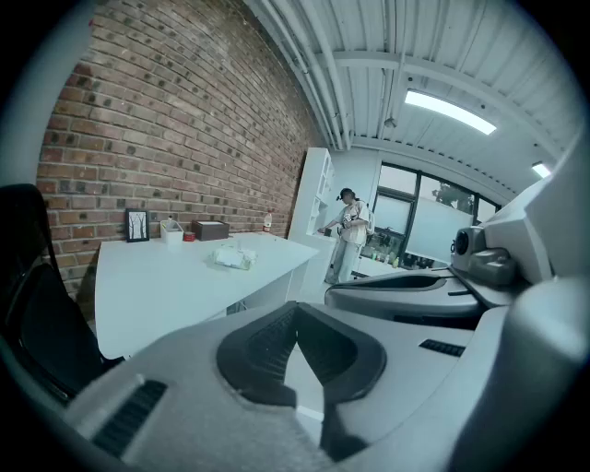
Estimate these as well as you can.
Tell me which of point <364, 188> and point <191, 194> sits nearer to the lens. Return JSON.
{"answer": "point <191, 194>"}

Range to point <303, 251> (meters)? Return JSON.
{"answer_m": 1.02}

At what distance from the camera does point <221, 260> appear (meters)? Return JSON.
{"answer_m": 0.47}

Judging from the image, how far is point <303, 251> from point <383, 229> (meters)? Return JSON.
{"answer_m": 2.45}

Please determine how far apart point <191, 194> and point <364, 188> are. Give it in meters. Return JSON.
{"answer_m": 2.82}

What's the distance to point <383, 229> from the camera position (meters)? Return JSON.
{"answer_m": 2.68}

